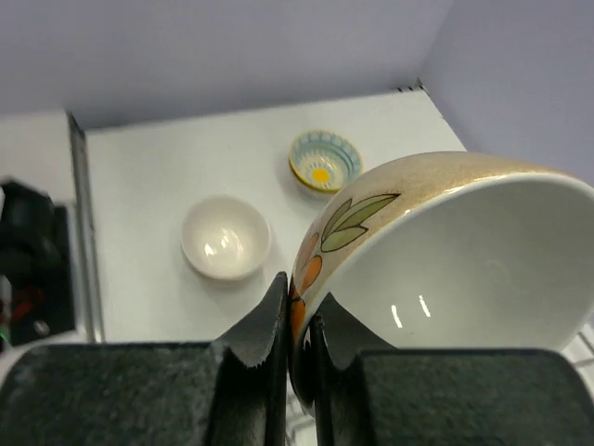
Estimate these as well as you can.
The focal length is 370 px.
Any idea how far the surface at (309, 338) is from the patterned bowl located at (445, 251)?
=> About 90 millimetres, straight-line.
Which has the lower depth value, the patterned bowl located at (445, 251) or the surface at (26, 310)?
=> The patterned bowl located at (445, 251) is closer.
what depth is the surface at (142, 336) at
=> About 460 millimetres from the camera.
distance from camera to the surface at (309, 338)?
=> That's 100 millimetres.
